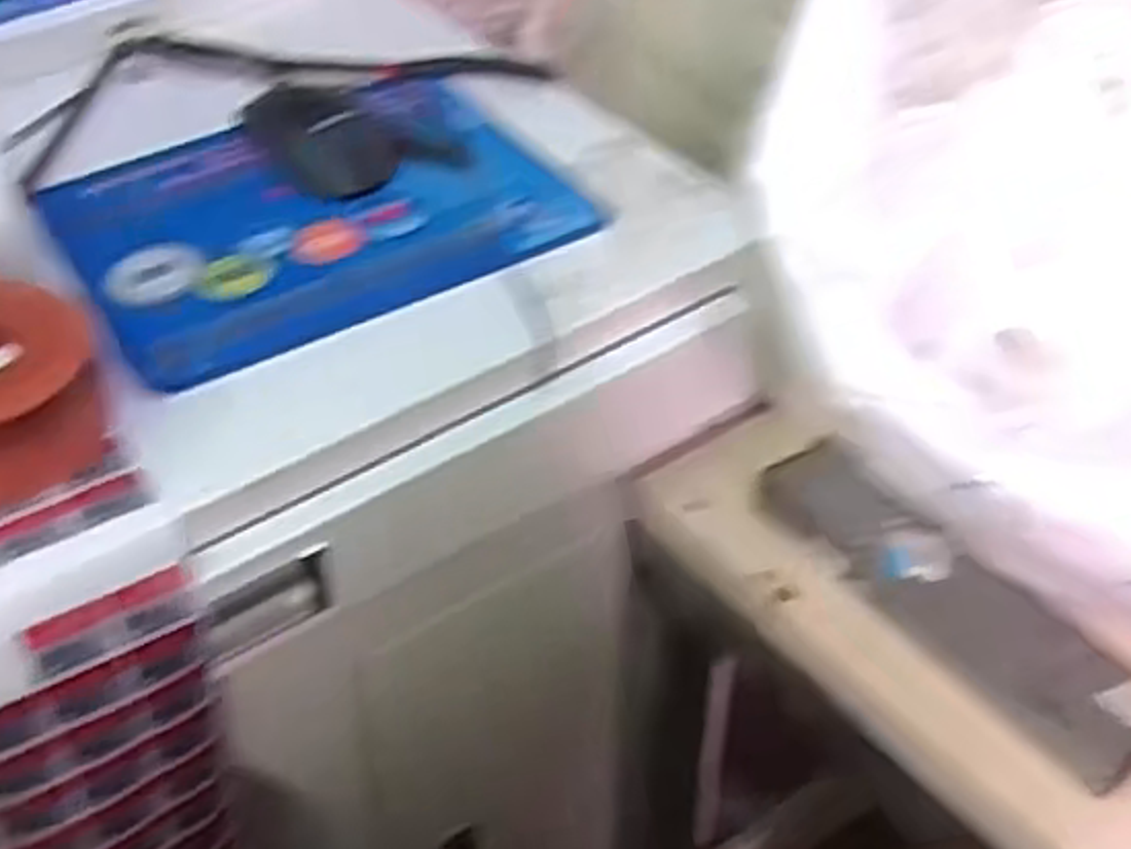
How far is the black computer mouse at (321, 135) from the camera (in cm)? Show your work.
Opposite edges: (250, 141), (395, 142)
True span ≈ 8.0 cm
Apparent span = √((395 − 250)² + (142 − 141)²) = 145 px
Focal length ≈ 1300 px
Distance from the camera = focal length × true span / apparent span = 1300 × 8.0 / 145 = 71.7 cm
